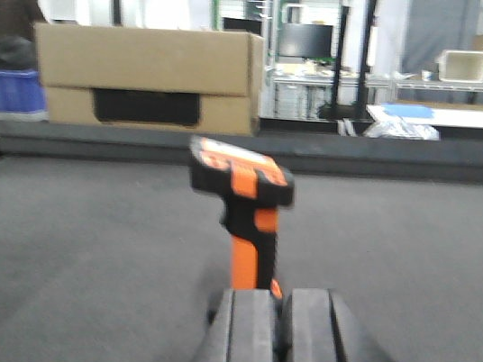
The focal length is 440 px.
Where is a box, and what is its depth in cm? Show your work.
Position in the image: (178, 80)
Endpoints: (146, 127), (150, 29)
Span in the image = √((150 - 146)² + (127 - 29)²) = 98 px
Real span ≈ 21.5 cm
Distance = focal length × real span / span in the image = 440 × 21.5 / 98 = 96.5 cm
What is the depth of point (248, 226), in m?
0.418
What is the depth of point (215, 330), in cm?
9.7
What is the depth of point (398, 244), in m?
0.653
